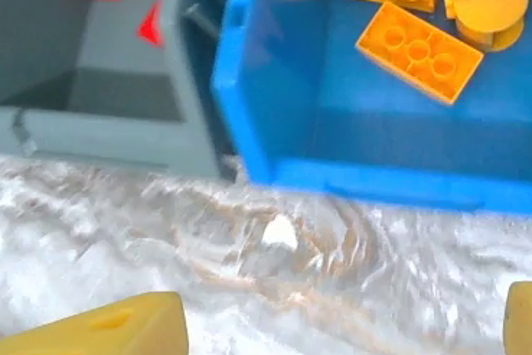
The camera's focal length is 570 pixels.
Operator: Which direction, right or left, would a robot push the blue bin near (408, 179) to get it to the gray bin near (91, 136)?
Options: left | right
Robot: left
Operator: Would going 200 millimetres forward leave the gripper's fingertips short of the blue bin near (408, 179)?
Options: No | Yes
Robot: No
